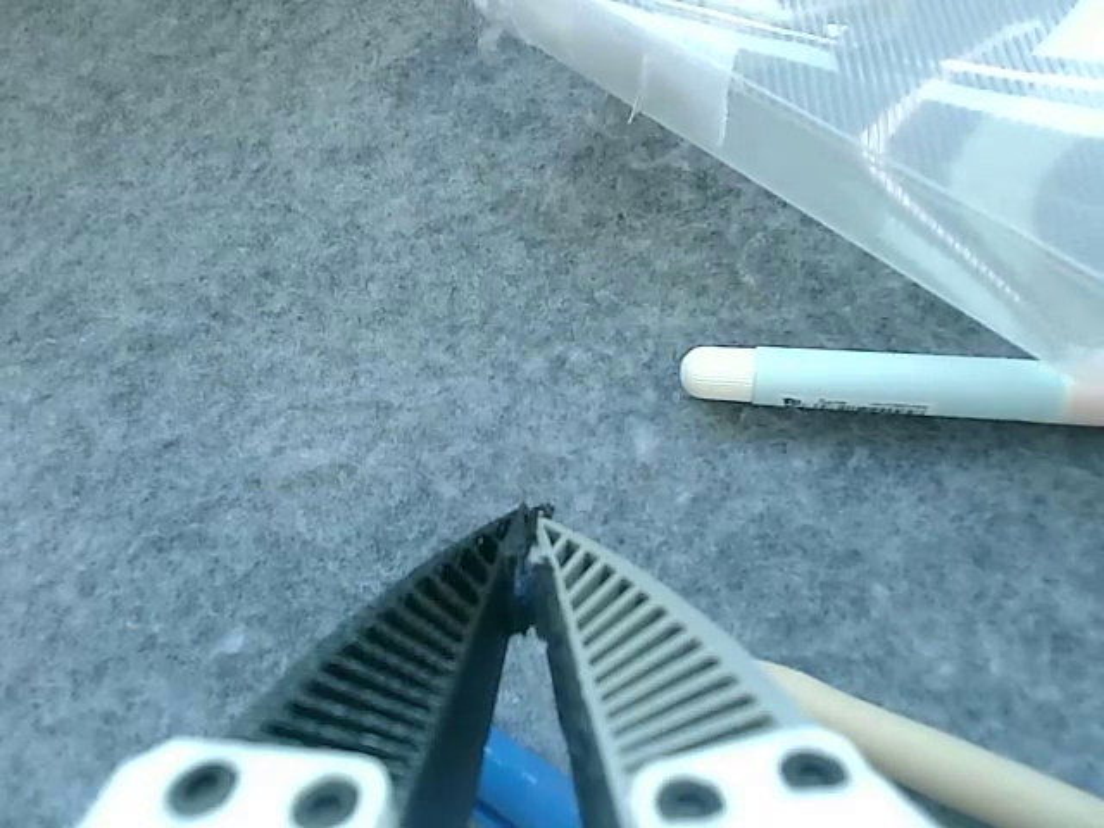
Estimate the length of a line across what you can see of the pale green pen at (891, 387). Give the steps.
Real span: about 1.3 cm
Edges: (890, 412), (894, 354)
Span in the image = sqrt((894 - 890)^2 + (412 - 354)^2) = 58 px
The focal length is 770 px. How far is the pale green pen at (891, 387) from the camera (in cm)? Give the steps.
Depth = focal length * real span / span in the image = 770 * 1.3 / 58 = 17.3 cm
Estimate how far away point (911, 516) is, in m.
0.163
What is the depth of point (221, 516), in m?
0.191
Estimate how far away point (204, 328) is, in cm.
21.8
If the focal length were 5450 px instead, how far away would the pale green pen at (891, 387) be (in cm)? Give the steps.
Depth = focal length * real span / span in the image = 5450 * 1.3 / 58 = 122.2 cm
